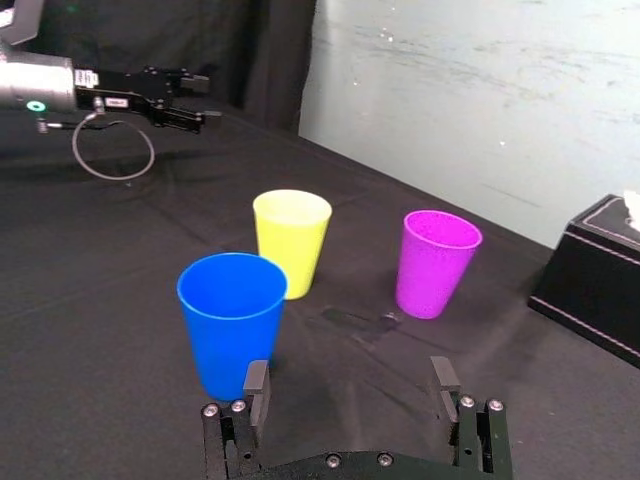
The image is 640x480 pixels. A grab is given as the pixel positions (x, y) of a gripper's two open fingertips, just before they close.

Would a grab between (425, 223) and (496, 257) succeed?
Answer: No

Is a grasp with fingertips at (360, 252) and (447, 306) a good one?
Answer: No

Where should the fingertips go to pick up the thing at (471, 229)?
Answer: [[386, 242], [483, 272]]

